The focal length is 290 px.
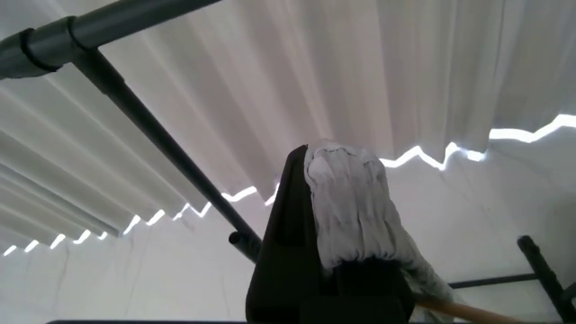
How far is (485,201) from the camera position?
114.3cm

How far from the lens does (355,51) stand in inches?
37.28

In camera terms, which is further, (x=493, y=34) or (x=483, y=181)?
(x=483, y=181)

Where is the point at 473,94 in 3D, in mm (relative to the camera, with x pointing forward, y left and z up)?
(1064, -688, 259)

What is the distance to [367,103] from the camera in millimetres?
1108

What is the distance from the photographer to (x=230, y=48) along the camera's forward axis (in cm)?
92.9

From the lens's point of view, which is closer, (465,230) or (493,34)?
(493,34)

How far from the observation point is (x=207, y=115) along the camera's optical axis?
3.614ft

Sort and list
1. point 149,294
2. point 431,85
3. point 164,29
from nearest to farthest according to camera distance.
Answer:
point 164,29, point 431,85, point 149,294

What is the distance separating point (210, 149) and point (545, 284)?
4.203 ft

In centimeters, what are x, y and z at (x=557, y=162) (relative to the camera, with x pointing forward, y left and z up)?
(114.2, -107.0, 0.7)

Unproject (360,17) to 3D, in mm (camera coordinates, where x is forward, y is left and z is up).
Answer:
(863, -219, 438)

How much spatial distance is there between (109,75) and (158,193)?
51.67 inches

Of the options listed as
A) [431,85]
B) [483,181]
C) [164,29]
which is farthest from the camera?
[483,181]

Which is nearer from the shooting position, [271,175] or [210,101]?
[210,101]

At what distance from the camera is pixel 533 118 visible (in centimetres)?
116.9

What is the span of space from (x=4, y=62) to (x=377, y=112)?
3.536 ft

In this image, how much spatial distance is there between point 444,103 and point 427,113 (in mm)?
78

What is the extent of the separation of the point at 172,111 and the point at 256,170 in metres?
0.467

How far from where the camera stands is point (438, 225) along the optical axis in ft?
3.752

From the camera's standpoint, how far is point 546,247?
0.986 metres

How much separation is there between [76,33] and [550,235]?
1.378m

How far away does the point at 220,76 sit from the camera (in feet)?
3.300
